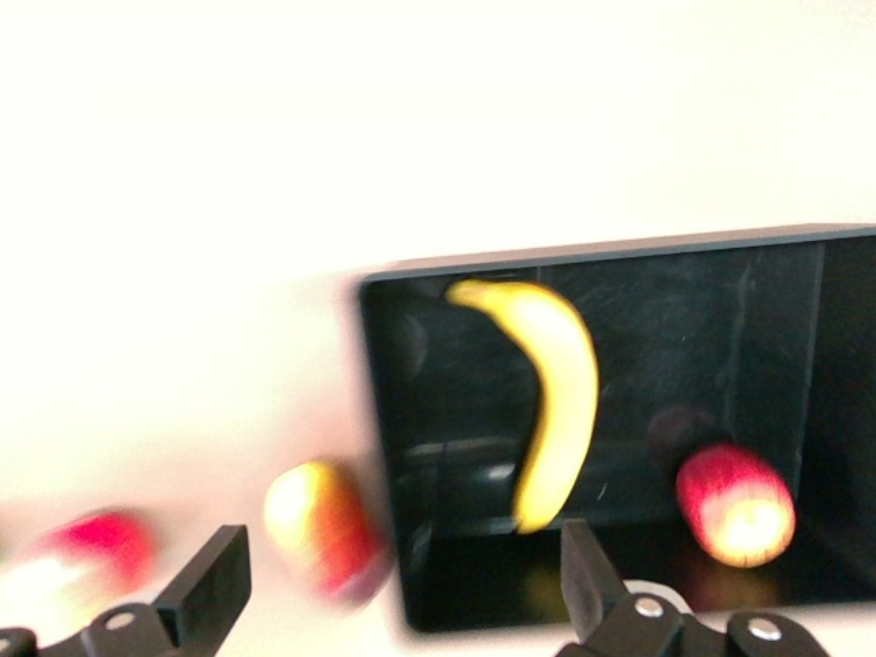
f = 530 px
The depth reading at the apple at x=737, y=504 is 35 cm.
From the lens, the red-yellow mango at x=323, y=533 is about 37 cm away.
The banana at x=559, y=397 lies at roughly 36 cm from the camera.
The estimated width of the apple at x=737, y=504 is 7 cm.
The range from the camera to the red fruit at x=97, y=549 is 38 cm.
